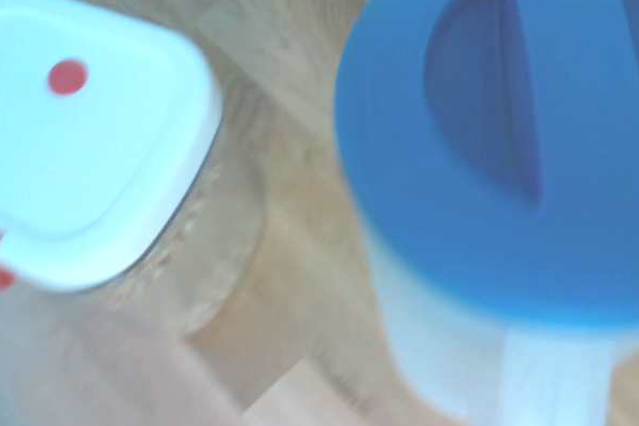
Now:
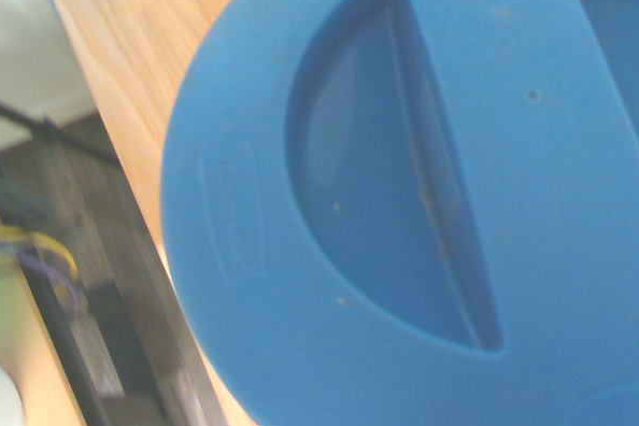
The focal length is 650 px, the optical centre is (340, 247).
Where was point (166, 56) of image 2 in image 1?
out of view
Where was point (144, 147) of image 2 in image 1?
out of view
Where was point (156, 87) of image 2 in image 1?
out of view
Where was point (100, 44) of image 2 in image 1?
out of view
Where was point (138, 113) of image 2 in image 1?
out of view
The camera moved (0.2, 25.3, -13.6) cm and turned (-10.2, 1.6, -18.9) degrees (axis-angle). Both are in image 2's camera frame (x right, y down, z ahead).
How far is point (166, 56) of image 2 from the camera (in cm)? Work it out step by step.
Match in image 1: out of view, so can't triangulate
Estimated depth ~ 48.5 cm
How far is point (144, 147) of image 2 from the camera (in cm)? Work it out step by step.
Match in image 1: out of view, so can't triangulate
Estimated depth ~ 47.2 cm
